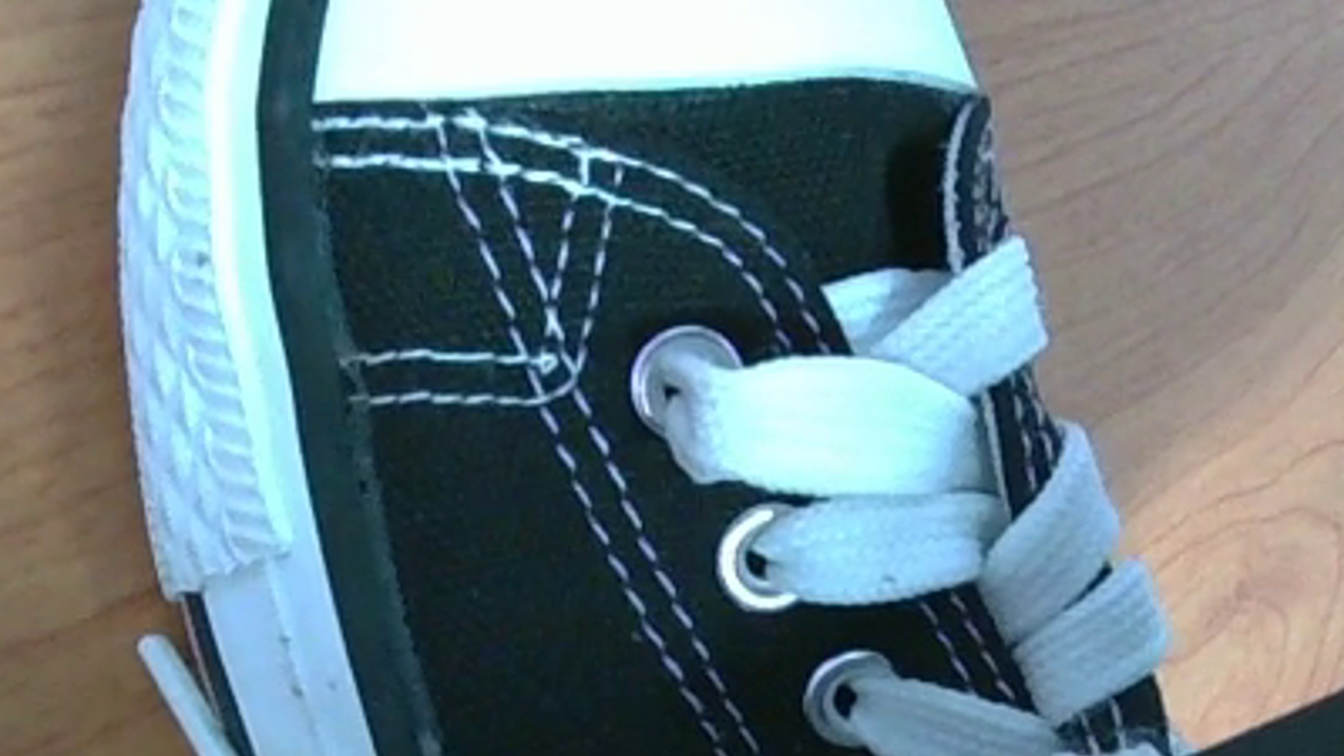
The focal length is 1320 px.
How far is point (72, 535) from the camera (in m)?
0.11
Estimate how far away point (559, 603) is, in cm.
10.6
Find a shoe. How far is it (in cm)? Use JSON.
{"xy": [636, 535], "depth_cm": 10.9}
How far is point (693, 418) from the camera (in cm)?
10.1
